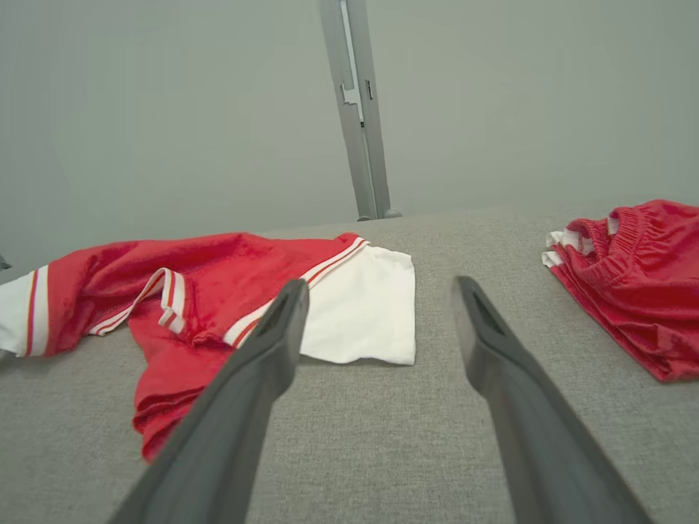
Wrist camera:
| range offset point (486,262) behind point (276,362) | 0.24 m |
| farther item, point (666,466) vs point (381,126) | point (381,126) |
| viewer distance to point (41,135) | 0.76 m |
| 3D distance between point (41,135) and point (486,262) | 0.93 m |
| point (681,279) camera depth | 0.21 m |
| point-to-point distance point (223,452)–point (681,279) | 0.27 m |
| direct distance point (381,126)–point (666,466) | 0.65 m |
